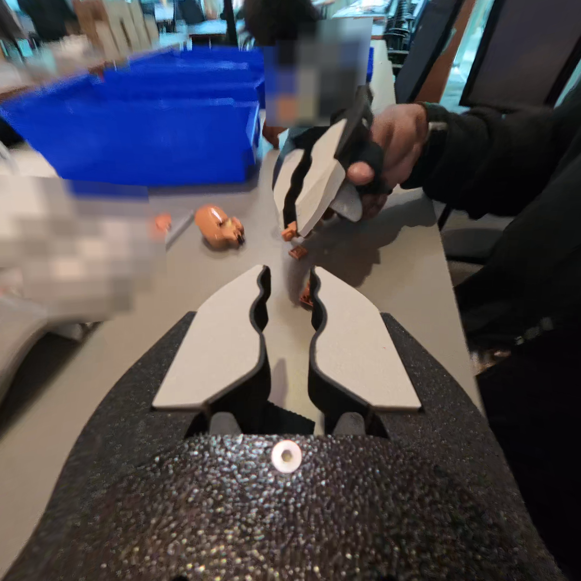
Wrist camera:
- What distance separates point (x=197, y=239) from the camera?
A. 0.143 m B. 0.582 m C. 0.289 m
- C. 0.289 m
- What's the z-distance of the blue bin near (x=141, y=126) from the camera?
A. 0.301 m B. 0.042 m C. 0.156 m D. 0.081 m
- A. 0.301 m
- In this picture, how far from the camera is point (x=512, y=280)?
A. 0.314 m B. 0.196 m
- B. 0.196 m
